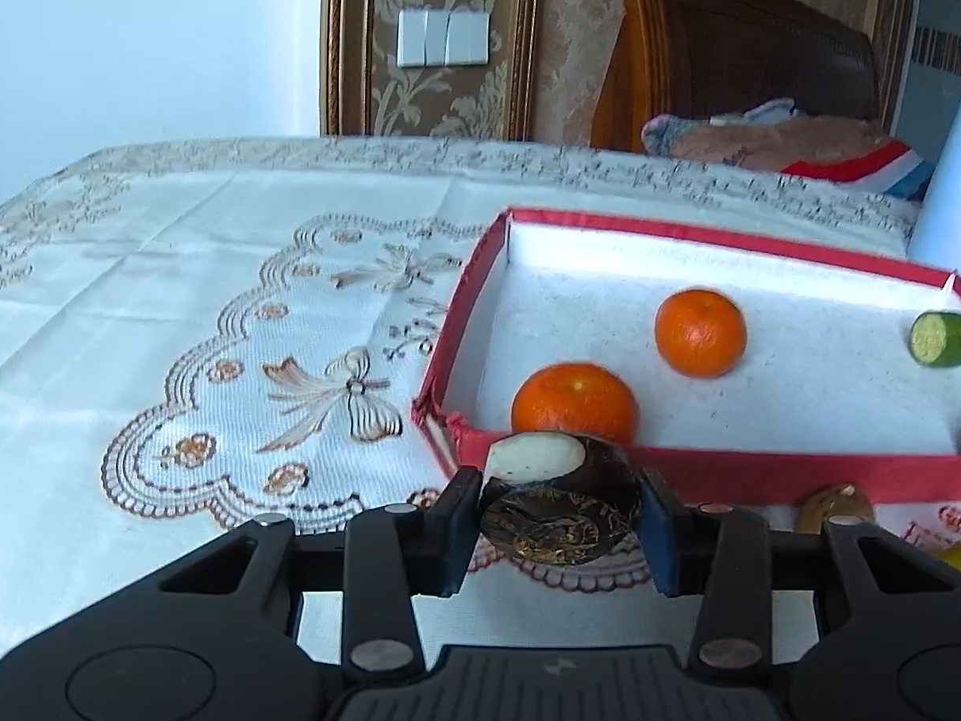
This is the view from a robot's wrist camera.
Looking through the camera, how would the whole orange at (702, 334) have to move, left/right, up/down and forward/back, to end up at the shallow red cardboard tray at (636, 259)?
1.7 cm left, 4.5 cm up, 9.4 cm forward.

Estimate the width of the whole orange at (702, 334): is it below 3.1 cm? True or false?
False.

